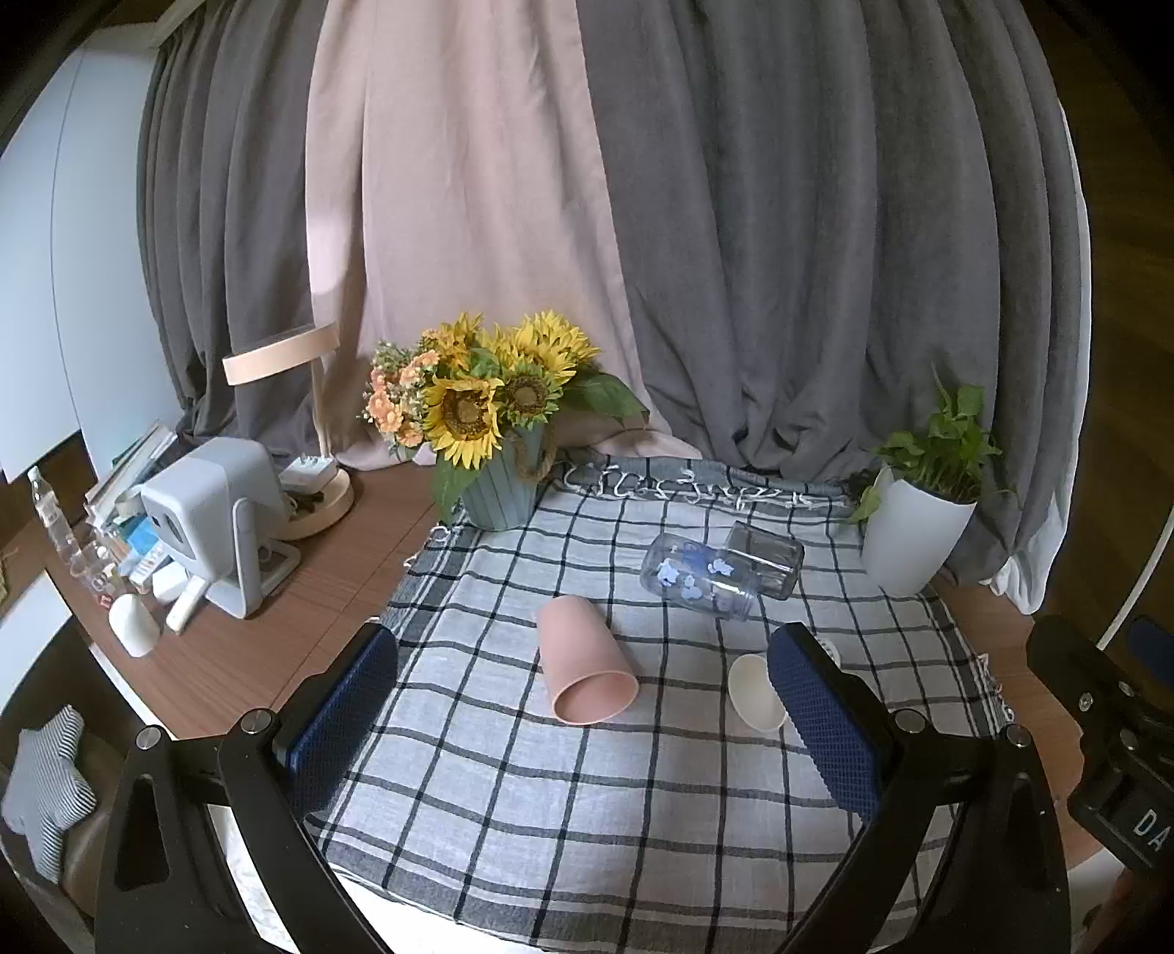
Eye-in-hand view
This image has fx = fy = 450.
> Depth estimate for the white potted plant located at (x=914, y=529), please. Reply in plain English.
41.7 centimeters or so.
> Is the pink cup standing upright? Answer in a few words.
No, it's on its side.
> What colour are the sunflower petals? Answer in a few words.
Bright yellow
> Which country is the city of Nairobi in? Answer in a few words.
Kenya
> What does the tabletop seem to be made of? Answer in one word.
Wood
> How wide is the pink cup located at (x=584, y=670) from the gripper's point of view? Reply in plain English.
That'd be about 6.9 centimeters.
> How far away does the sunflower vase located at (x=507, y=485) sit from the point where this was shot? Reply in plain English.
55.0 centimeters from the camera.
